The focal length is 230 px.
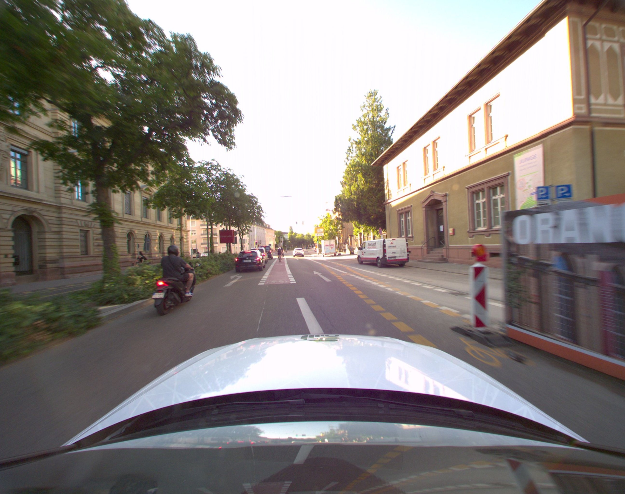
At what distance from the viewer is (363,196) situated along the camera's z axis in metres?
26.3

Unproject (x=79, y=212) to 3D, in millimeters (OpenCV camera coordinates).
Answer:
(-19918, -2760, 19652)

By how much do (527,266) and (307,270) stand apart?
12870 millimetres

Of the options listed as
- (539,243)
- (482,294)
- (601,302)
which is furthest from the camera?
(482,294)

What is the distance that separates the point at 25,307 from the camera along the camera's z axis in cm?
400

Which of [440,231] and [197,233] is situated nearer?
[440,231]

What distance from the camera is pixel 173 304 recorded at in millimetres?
5639

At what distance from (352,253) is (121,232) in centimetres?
2881

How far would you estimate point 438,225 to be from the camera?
18.0m

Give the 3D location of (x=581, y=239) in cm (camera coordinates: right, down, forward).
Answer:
(316, -7, 279)

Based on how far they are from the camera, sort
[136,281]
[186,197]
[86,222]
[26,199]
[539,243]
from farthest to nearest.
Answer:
[86,222] → [26,199] → [186,197] → [136,281] → [539,243]

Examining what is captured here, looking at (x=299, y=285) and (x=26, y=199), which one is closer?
(x=299, y=285)

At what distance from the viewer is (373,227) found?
101 ft

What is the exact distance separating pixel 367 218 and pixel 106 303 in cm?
2460

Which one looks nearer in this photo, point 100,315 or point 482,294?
point 482,294

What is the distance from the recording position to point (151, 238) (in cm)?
3172

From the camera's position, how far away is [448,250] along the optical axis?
15605 millimetres

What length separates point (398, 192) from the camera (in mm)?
22343

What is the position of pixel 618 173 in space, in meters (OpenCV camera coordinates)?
(11.88, -2.81, 9.21)

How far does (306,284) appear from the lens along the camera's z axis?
9.86 metres

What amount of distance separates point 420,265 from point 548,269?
1296cm

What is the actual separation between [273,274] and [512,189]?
42.4 feet

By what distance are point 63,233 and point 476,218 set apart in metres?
29.4
